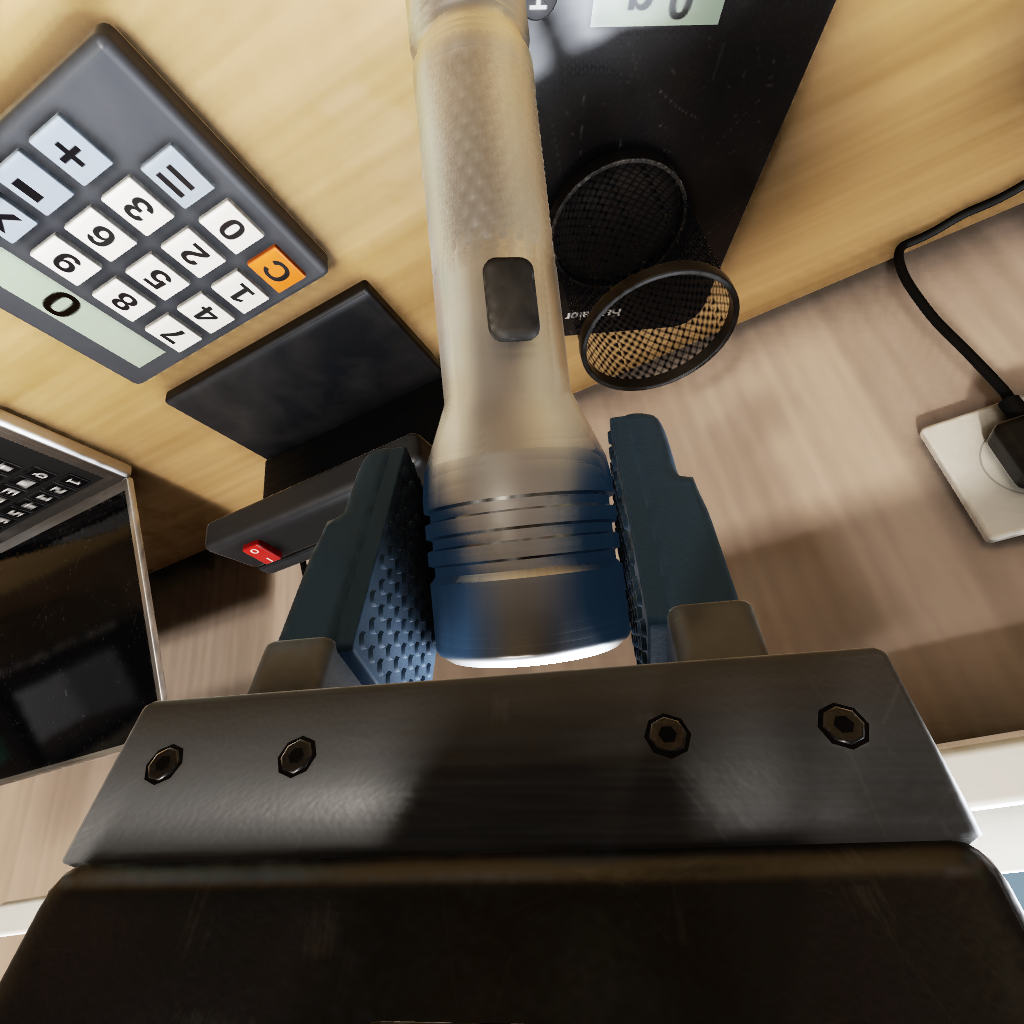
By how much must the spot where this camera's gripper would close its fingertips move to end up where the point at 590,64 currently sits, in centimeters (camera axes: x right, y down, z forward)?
(3.5, -20.6, 12.4)

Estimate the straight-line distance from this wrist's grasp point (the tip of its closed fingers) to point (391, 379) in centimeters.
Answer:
32.5

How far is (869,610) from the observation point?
34.7 cm

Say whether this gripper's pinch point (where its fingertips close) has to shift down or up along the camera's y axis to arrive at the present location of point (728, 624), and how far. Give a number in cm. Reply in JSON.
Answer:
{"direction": "down", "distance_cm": 1.9}

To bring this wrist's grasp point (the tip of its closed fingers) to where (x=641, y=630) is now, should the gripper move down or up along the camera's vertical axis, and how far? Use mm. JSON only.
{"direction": "down", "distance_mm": 22}

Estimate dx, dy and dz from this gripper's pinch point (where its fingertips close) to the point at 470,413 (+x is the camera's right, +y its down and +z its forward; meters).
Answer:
(-0.011, -0.016, -0.018)

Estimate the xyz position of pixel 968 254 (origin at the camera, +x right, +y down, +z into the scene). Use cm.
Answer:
(33.7, -19.0, 40.2)

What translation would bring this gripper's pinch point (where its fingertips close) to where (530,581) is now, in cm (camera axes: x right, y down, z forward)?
(0.2, 1.7, -2.8)

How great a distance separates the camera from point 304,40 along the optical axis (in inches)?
9.68

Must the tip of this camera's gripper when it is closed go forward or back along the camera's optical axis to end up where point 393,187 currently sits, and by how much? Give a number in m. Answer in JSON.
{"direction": "forward", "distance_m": 0.177}

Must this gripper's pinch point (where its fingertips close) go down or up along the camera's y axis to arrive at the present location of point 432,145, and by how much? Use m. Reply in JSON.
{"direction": "up", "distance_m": 0.079}

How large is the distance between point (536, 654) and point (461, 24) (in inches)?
5.40

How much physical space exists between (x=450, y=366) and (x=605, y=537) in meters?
0.051

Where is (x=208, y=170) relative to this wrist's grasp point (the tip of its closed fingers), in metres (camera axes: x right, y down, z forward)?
(-0.152, -0.165, 0.139)

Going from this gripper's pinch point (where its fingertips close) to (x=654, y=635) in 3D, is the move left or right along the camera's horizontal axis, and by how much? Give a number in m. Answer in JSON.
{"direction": "right", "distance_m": 0.019}

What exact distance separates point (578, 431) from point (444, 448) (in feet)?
0.093

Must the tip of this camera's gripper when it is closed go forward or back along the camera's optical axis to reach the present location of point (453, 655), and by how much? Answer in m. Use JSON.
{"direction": "back", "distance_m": 0.021}

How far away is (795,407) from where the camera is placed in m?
0.416

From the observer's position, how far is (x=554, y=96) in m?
0.265

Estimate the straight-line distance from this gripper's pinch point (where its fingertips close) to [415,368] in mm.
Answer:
316
